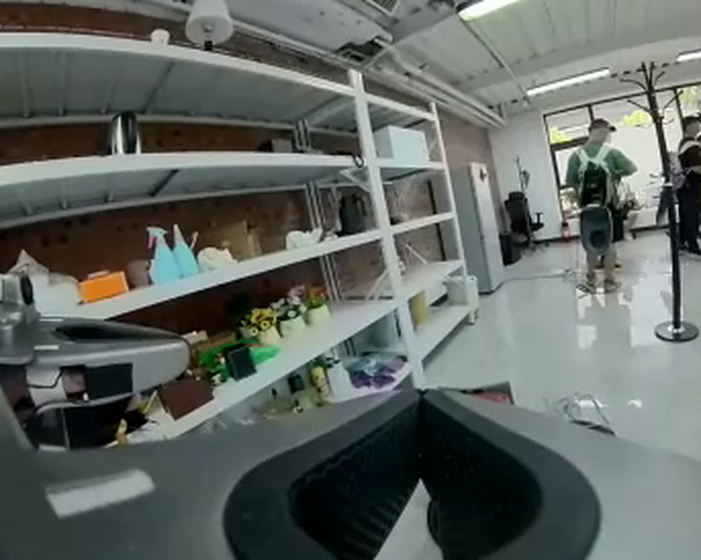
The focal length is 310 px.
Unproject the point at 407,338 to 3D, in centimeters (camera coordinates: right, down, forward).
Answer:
(32.2, 34.1, 175.7)

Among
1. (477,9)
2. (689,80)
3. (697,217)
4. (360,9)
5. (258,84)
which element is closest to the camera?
(258,84)

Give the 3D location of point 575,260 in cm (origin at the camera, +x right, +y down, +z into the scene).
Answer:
(290.8, -22.0, 331.9)

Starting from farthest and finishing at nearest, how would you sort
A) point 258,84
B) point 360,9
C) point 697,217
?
point 697,217
point 360,9
point 258,84

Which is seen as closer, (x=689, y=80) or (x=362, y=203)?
(x=362, y=203)

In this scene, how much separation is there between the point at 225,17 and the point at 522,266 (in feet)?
13.534

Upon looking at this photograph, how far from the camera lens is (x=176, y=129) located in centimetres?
149.7

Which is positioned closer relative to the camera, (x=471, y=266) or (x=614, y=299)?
(x=614, y=299)

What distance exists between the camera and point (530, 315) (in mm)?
2252

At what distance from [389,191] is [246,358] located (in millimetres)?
2000

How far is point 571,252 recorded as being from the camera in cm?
380.3

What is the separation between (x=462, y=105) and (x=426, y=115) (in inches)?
80.60

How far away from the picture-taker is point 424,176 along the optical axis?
3204 mm

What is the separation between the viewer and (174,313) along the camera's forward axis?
1509 mm

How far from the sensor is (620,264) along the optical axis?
2.655 m

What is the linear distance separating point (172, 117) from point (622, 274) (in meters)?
3.876

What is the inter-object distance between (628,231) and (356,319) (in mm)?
4950

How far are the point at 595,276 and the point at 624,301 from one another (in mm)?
786

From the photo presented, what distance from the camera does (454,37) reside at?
246.9 centimetres

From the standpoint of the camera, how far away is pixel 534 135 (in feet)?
13.848

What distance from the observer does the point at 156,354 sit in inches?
7.21

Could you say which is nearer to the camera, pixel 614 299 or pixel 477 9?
pixel 477 9

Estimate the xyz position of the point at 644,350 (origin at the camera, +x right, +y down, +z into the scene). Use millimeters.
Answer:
(1623, 449, 1228)
